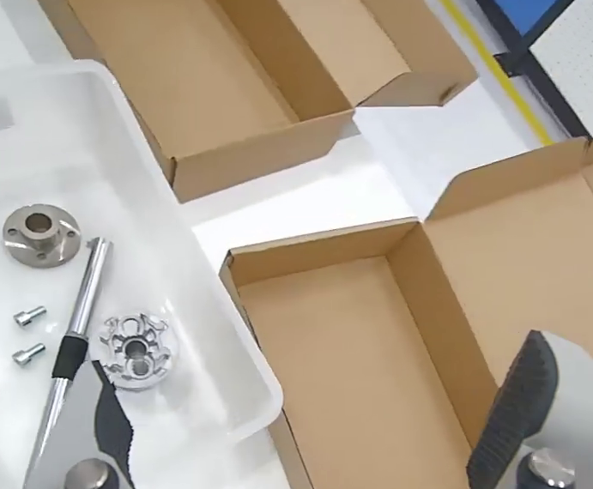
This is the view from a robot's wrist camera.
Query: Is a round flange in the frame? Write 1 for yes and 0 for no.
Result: 1
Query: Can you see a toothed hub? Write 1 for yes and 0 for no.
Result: 1
